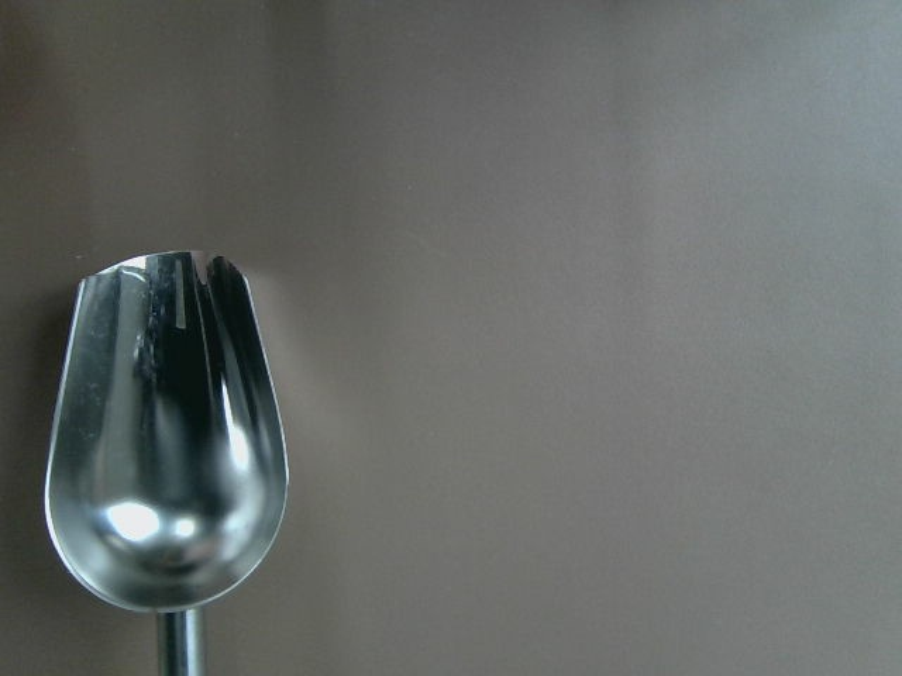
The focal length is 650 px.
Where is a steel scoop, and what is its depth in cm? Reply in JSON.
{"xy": [167, 486], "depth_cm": 27.1}
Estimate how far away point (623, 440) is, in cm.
30.6
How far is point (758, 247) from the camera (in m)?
0.299
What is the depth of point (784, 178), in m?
0.297
